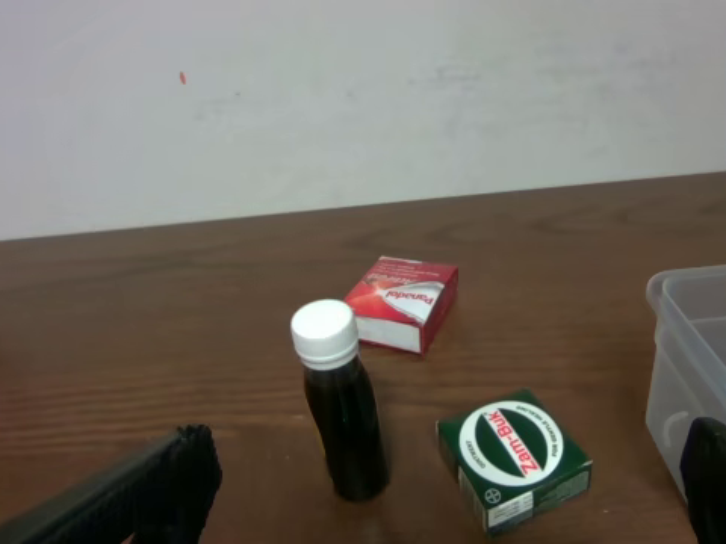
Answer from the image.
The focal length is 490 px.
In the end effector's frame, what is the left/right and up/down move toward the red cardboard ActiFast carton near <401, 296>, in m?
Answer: In the end effector's frame, pointing the fingers straight at the red cardboard ActiFast carton near <401, 296> calls for a shift of 0.028 metres to the left and 0.110 metres down.
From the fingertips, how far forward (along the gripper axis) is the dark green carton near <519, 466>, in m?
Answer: The approach depth from the fingertips to the dark green carton near <519, 466> is about 0.111 metres.
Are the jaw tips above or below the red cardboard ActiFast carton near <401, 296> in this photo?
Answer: In the photo, the jaw tips are below the red cardboard ActiFast carton near <401, 296>.
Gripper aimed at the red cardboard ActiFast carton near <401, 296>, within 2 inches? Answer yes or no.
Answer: No.
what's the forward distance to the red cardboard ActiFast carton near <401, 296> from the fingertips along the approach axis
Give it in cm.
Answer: The red cardboard ActiFast carton near <401, 296> lies ahead of the gripper tips, along the gripper axis, by 25.9 centimetres.
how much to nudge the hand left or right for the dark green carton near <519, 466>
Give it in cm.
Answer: To line the gripper up with the dark green carton near <519, 466>, it needs to move 4.2 centimetres to the right.
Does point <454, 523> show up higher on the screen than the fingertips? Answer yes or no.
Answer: No.
